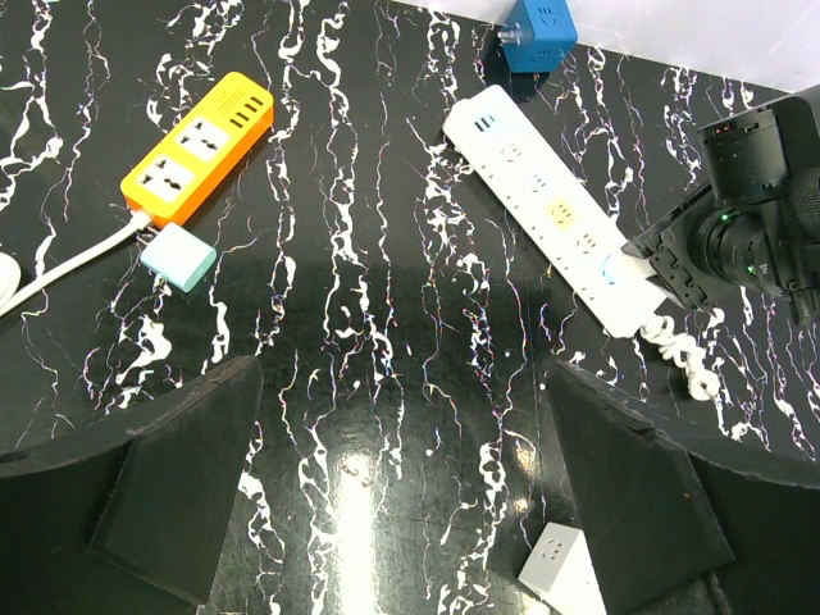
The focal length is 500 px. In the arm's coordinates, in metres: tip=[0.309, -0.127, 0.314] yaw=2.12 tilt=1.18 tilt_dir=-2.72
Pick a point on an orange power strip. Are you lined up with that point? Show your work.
Orange power strip: at (174, 178)
Spot straight below the gripper: (305, 434)
Gap right in the picture ≈ -0.127 m
Gap up in the picture ≈ 0.204 m
Picture right, in the arm's axes = (cos(yaw), sin(yaw)) = (cos(2.12), sin(2.12)) = (-0.522, 0.853)
Picture up, in the arm's axes = (-sin(yaw), cos(yaw)) = (-0.853, -0.522)
Move = gap right × picture right + gap up × picture up = -0.127 × (-0.522, 0.853) + 0.204 × (-0.853, -0.522) = (-0.108, -0.215) m
Goal = tip + move = (0.309, -0.127) + (-0.108, -0.215) = (0.201, -0.342) m
Distance to move = √((-0.108)² + (-0.215)²) = 0.241 m
Lined up (within 0.02 m)? 0.241 ≥ 0.02, so no
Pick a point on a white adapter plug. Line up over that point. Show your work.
White adapter plug: at (559, 573)
Spot straight below the gripper: (305, 434)
Gap right in the picture ≈ 0.205 m
Gap up in the picture ≈ -0.108 m
Picture right, in the arm's axes = (cos(yaw), sin(yaw)) = (cos(2.12), sin(2.12)) = (-0.522, 0.853)
Picture up, in the arm's axes = (-sin(yaw), cos(yaw)) = (-0.853, -0.522)
Move = gap right × picture right + gap up × picture up = 0.205 × (-0.522, 0.853) + (-0.108) × (-0.853, -0.522) = (-0.015, 0.231) m
Goal = tip + move = (0.309, -0.127) + (-0.015, 0.231) = (0.294, 0.104) m
Distance to move = √((-0.015)² + 0.231²) = 0.231 m
Lined up to begin with (within 0.02 m)? 0.231 ≥ 0.02, so no
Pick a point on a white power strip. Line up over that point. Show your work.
White power strip: at (493, 135)
Spot straight below the gripper: (305, 434)
Gap right in the picture ≈ 0.171 m
Gap up in the picture ≈ 0.310 m
Picture right, in the arm's axes = (cos(yaw), sin(yaw)) = (cos(2.12), sin(2.12)) = (-0.522, 0.853)
Picture up, in the arm's axes = (-sin(yaw), cos(yaw)) = (-0.853, -0.522)
Move = gap right × picture right + gap up × picture up = 0.171 × (-0.522, 0.853) + 0.310 × (-0.853, -0.522) = (-0.354, -0.016) m
Goal = tip + move = (0.309, -0.127) + (-0.354, -0.016) = (-0.045, -0.143) m
Distance to move = √((-0.354)² + (-0.016)²) = 0.354 m
Lined up to begin with (within 0.02 m)? 0.354 ≥ 0.02, so no
